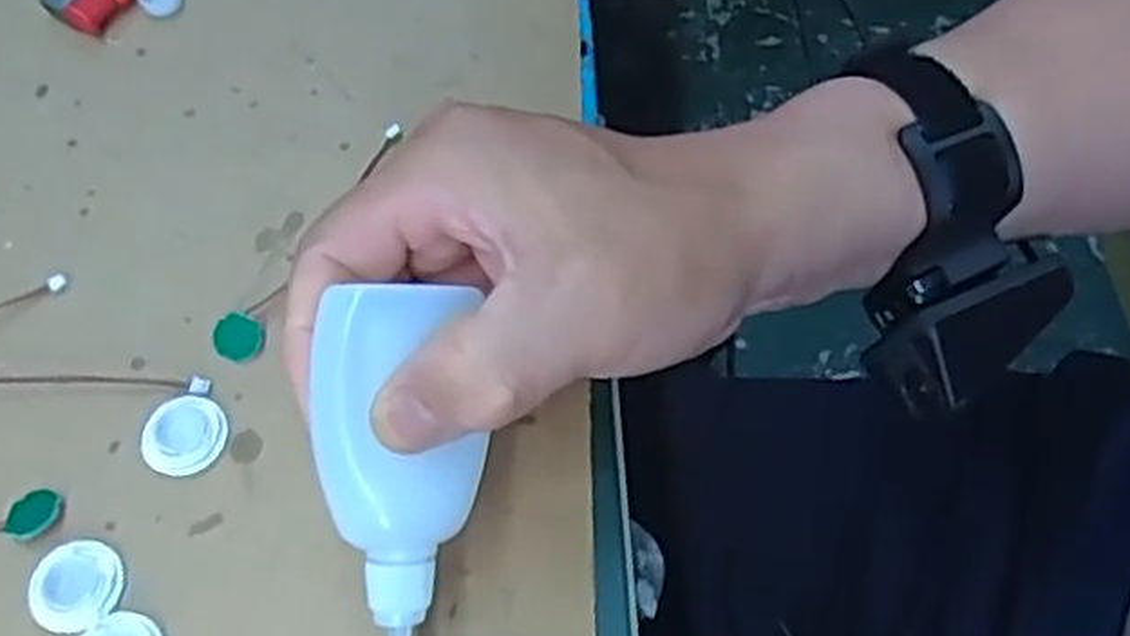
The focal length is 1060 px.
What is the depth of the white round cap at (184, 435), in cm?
30.2
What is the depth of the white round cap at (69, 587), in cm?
28.0
